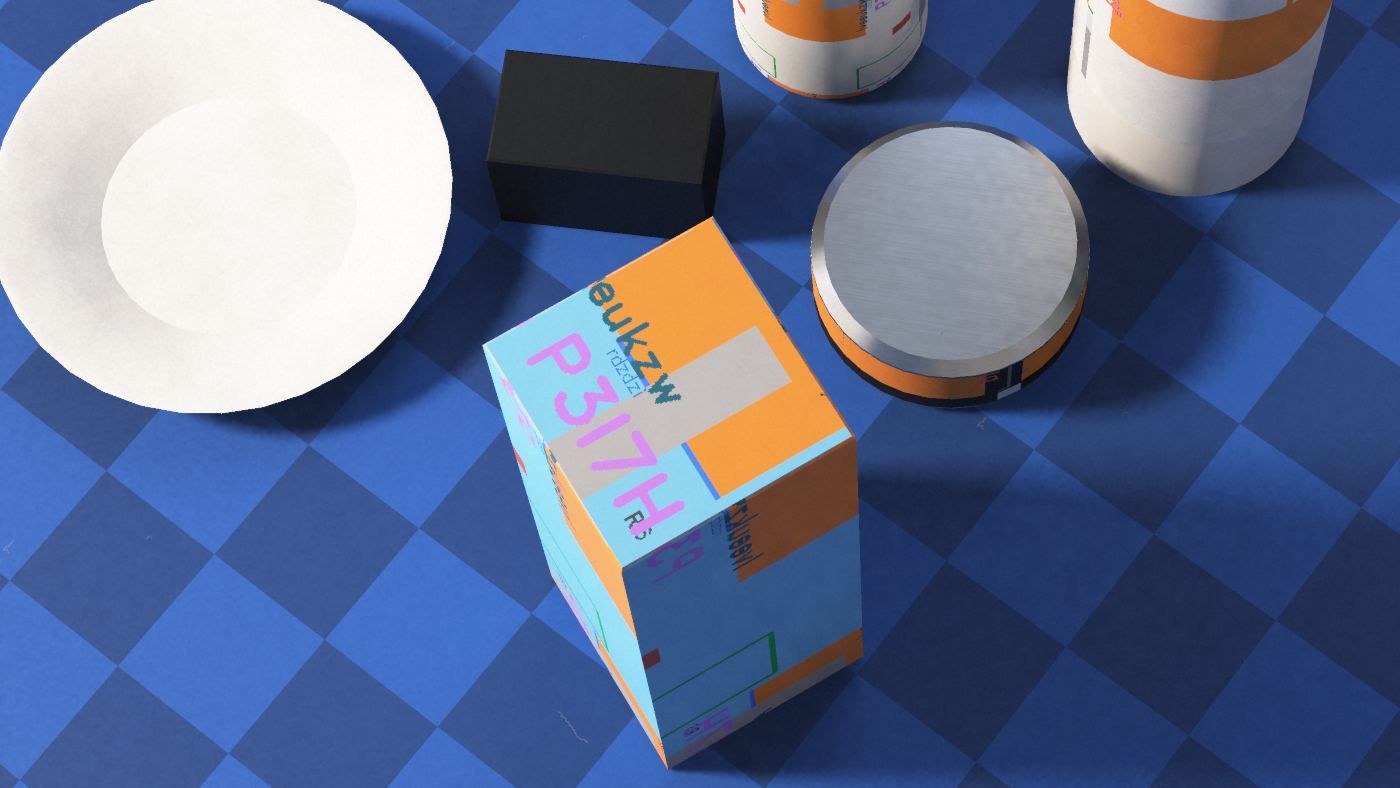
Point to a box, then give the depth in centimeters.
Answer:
(688, 488), 88.5 centimeters

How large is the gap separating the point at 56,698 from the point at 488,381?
16.4cm

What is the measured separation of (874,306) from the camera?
3.518 ft

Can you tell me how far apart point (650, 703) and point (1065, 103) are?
10.21 inches

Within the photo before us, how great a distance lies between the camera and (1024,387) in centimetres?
109.4

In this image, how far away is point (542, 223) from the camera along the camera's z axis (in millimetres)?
1124

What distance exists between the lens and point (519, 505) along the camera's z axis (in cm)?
109.3

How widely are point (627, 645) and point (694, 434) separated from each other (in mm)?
99

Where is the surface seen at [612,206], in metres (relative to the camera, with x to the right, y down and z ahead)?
(-0.027, -0.058, 1.103)

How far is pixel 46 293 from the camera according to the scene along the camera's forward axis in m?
1.109

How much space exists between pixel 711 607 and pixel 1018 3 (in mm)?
289

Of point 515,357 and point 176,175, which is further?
point 176,175

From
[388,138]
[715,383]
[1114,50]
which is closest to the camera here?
[715,383]

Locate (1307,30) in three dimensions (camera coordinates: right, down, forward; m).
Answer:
(0.177, -0.106, 1.032)

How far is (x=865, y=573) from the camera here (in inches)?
42.50

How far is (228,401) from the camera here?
109.0cm

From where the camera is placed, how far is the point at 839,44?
109.3 cm
